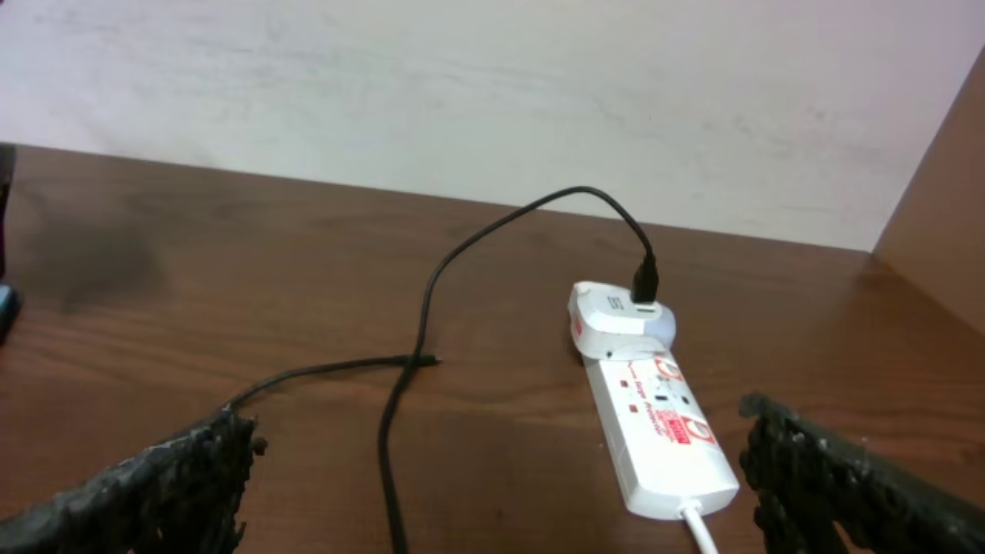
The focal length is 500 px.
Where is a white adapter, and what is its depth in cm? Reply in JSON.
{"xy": [674, 476], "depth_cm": 26.5}
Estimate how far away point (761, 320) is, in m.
0.456
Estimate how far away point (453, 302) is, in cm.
41.9
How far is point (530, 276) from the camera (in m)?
0.471
